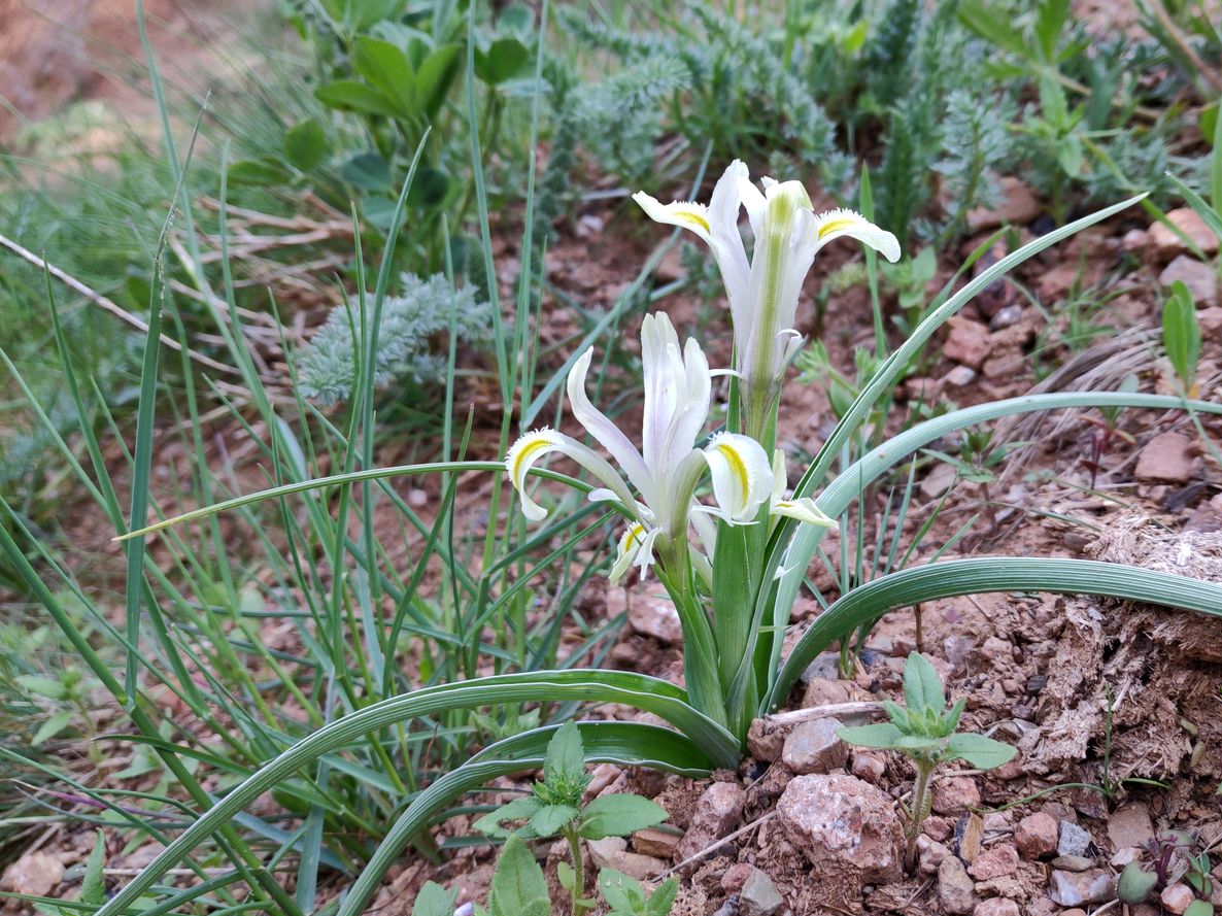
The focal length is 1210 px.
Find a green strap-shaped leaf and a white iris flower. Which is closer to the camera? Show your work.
Green strap-shaped leaf: pixel (923, 439), depth ≈ 30.4 cm
White iris flower: pixel (656, 454), depth ≈ 25.1 cm
Comparison: 25.1 < 30.4
Closer to the camera: white iris flower
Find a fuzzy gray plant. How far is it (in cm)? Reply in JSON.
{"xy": [393, 337], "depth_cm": 41.0}
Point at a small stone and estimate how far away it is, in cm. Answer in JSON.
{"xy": [843, 826], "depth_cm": 25.7}
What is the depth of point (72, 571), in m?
0.47
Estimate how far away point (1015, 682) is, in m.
0.30
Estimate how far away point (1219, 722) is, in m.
0.27
